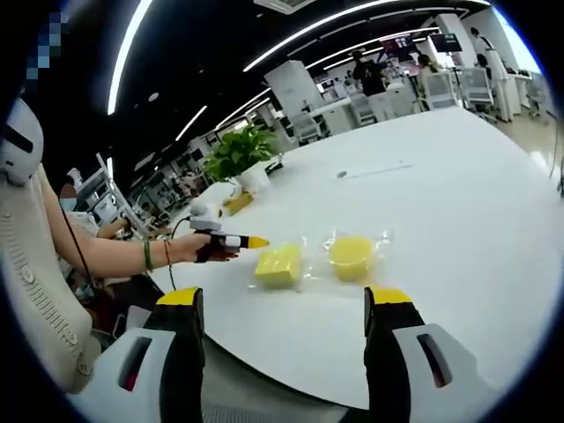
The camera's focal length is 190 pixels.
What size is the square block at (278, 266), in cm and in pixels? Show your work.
Real size ≈ 9.1 cm
Opposite edges: (256, 266), (300, 266)
Apparent size = 300 - 256 = 44 px
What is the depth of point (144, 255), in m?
0.32
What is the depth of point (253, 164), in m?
0.84
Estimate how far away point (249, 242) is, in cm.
40.6
